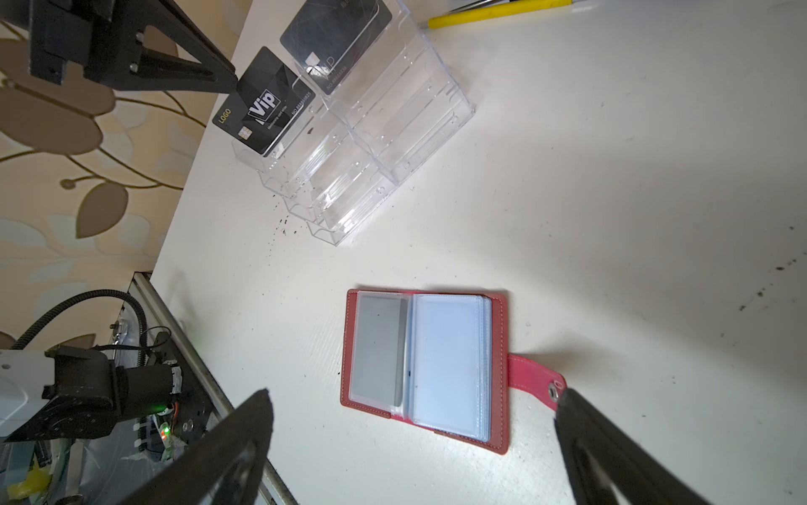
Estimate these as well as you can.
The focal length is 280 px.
**Question:** Could you work out how far sideways the hand needs to shift to line up with the card holder at 441,363? Tell me briefly.
**Answer:** 1.0 inches to the right or so.

**Question:** Along the line the hand is pointing, how far ahead of the fingertips does the card holder at 441,363 lie? Tell me briefly.
**Answer:** Close to 4.0 inches.

